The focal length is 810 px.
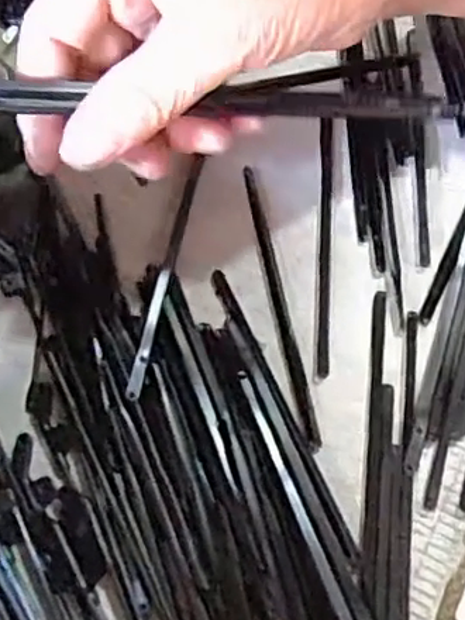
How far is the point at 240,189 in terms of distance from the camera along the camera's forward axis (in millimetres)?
283

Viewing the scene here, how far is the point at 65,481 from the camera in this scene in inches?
9.88

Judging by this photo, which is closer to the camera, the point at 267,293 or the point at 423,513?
the point at 423,513

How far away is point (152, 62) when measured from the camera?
22.0 centimetres

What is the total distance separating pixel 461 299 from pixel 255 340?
2.68 inches

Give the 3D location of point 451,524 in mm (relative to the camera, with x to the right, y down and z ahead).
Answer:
(63, 61, 238)

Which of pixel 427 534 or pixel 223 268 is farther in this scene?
pixel 223 268

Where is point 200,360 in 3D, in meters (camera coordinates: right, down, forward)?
(-0.010, 0.015, 0.259)

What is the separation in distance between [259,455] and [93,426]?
0.052 meters

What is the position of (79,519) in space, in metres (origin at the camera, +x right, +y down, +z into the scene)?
(-0.044, 0.060, 0.246)

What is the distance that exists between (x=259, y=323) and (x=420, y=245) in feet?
0.198

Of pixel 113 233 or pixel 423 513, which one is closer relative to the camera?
pixel 423 513

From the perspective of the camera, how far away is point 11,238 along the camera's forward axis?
280mm

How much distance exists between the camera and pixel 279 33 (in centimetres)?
21.1

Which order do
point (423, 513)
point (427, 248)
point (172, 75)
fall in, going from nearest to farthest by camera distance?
1. point (172, 75)
2. point (423, 513)
3. point (427, 248)

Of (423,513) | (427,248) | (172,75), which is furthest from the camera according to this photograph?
(427,248)

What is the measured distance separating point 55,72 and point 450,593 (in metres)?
0.184

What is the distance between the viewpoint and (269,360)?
261mm

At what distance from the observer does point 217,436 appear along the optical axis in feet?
0.824

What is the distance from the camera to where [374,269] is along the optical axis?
0.874ft

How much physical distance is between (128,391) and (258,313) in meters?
0.049

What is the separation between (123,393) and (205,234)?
0.063m

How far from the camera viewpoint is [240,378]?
256 millimetres
